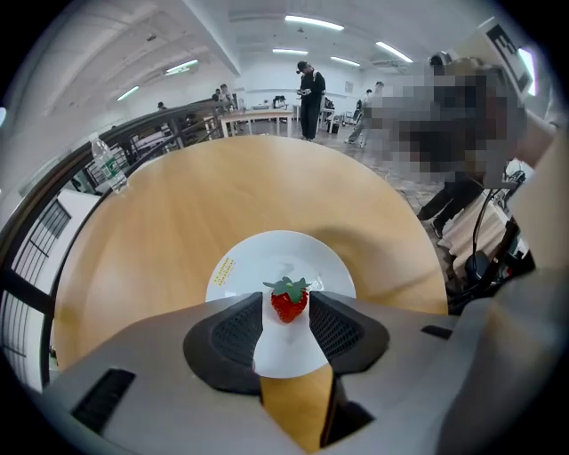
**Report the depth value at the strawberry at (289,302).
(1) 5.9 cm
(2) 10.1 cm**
(2) 10.1 cm

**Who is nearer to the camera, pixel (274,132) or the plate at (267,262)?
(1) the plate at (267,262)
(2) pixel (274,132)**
(1) the plate at (267,262)

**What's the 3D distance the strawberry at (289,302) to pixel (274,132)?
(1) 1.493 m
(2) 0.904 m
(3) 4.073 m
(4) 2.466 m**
(3) 4.073 m

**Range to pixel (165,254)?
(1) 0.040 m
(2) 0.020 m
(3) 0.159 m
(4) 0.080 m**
(3) 0.159 m

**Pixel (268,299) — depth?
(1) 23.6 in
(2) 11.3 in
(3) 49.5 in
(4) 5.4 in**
(4) 5.4 in

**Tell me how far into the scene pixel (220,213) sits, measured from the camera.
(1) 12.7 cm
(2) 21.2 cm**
(2) 21.2 cm

